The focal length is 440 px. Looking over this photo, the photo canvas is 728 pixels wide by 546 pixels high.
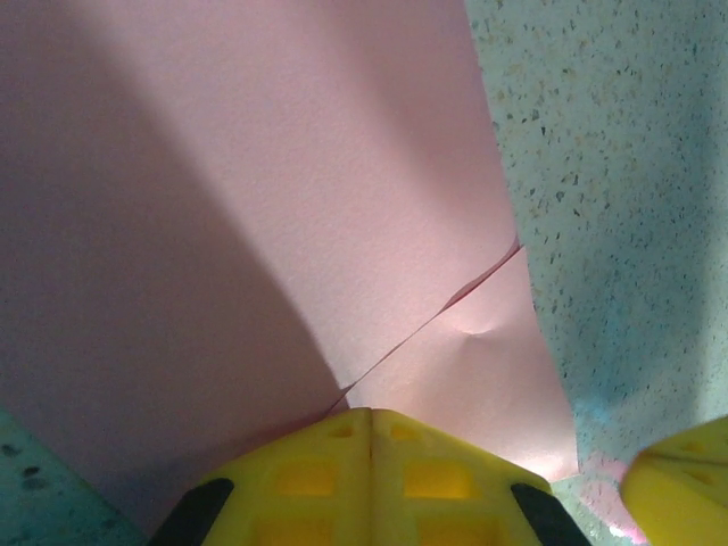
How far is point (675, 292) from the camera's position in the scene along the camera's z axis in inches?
8.12

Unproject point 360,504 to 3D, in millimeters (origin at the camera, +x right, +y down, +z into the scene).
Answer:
(-1, 31, 58)

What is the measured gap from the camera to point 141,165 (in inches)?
2.42

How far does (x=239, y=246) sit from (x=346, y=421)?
0.04 m

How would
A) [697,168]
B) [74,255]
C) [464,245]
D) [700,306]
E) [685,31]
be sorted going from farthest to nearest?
1. [700,306]
2. [697,168]
3. [685,31]
4. [464,245]
5. [74,255]

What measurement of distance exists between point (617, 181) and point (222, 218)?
13.9cm

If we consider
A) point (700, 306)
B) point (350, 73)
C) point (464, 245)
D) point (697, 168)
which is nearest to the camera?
point (350, 73)

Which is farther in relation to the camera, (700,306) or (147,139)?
(700,306)

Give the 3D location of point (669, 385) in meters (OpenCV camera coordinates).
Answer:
(0.155, 0.057, 0.222)

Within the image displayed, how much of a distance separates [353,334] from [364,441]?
22mm

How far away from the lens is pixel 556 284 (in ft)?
0.45

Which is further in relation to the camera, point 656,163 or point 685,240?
point 685,240

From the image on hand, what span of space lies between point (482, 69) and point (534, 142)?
0.03 meters

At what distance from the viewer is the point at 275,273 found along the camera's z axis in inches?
3.03

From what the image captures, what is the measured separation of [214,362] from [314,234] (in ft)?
0.09

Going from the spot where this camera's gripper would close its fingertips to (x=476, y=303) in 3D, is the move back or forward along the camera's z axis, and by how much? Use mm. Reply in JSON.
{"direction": "forward", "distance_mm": 19}

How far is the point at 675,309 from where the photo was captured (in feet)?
0.69

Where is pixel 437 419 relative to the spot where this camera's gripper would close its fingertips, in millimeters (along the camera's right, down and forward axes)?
(17, 2, 15)

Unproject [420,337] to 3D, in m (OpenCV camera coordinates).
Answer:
(0.013, 0.015, 0.101)

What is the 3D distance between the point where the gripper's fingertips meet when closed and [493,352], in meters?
0.04

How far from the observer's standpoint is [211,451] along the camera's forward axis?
0.07m

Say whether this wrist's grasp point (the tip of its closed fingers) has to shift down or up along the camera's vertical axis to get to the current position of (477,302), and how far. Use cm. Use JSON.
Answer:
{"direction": "up", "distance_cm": 2.7}

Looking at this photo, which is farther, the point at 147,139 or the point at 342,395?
the point at 342,395

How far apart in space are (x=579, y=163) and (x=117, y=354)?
0.432ft

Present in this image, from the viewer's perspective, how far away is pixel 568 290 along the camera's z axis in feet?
0.47

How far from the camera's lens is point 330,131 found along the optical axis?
0.261ft

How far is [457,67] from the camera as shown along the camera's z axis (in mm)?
96
